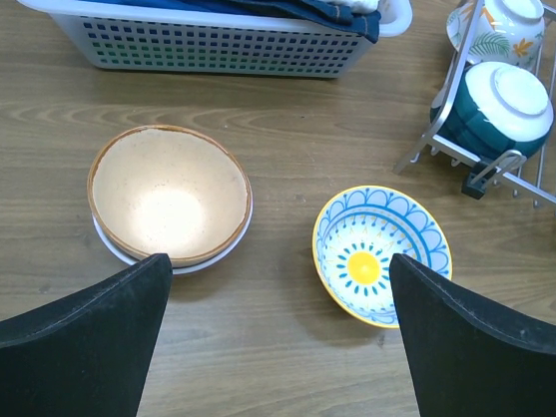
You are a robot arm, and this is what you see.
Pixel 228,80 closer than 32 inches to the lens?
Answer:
Yes
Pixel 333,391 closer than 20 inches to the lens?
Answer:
Yes
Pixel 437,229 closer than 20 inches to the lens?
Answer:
Yes
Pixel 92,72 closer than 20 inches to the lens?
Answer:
Yes
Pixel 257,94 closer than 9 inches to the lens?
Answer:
No
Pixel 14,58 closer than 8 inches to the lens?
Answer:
No
